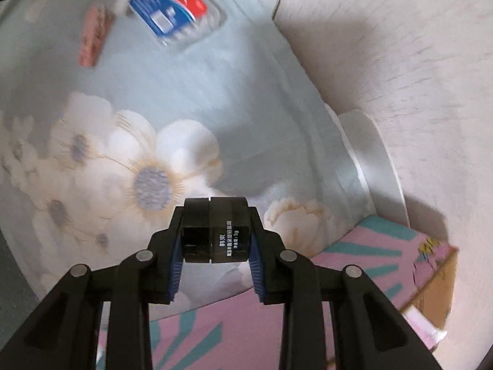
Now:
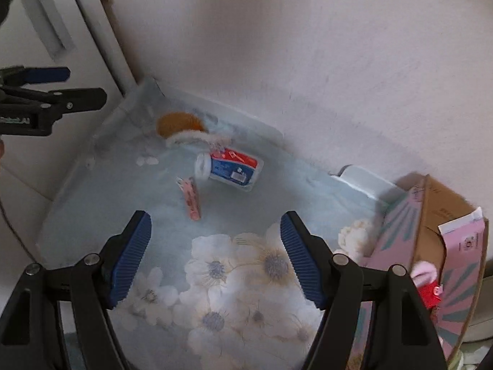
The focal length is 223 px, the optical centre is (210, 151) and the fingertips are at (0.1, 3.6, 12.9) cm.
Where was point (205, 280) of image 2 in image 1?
[63, 156]
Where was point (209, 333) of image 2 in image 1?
[52, 225]
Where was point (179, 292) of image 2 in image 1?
[38, 157]
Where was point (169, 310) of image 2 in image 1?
[26, 175]
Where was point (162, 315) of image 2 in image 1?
[21, 179]
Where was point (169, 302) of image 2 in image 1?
[28, 166]
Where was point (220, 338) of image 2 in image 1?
[61, 238]
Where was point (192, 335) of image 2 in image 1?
[38, 217]
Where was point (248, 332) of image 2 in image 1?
[88, 250]
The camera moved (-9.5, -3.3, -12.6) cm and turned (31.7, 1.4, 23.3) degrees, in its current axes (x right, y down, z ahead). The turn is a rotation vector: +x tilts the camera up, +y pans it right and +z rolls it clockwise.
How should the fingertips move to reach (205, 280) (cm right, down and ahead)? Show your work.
In image 1: (63, 156)
Lens distortion: too large to triangulate
Estimated depth ≈ 25.9 cm
Right of the camera ≈ -0.8 cm
Down from the camera ≈ 17.1 cm
From the fingertips = (right, down, depth) - fingertips = (-0.8, 17.1, 25.9) - (0.1, 3.6, 12.9) = (-0.9, 13.5, 13.0) cm
Between the fingers? no
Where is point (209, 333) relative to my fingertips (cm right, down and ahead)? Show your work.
In image 1: (52, 225)
Lens distortion: large, but it has little effect on this depth
With the camera's turn undone = (52, 225) rotated by (-31.7, -1.4, -23.3) degrees = (44, 540)
Parallax in y = 540 - 333 = 207 px
Pixels from centre = 540 - 151 = 389 px
Depth = (focal length * move down - pixels from centre * move ahead) / parallax = (223 * (-3.3) - 389 * (-12.6)) / 207 = (-735.9 - (-4901.4)) / 207 = 4165.5 / 207 = 20.1 cm
Right of the camera ≈ -0.2 cm
Down from the camera ≈ 21.9 cm
From the fingertips = (right, down, depth) - fingertips = (-0.2, 21.9, 20.1) - (0.1, 3.6, 12.9) = (-0.3, 18.3, 7.2) cm
Between the fingers? no
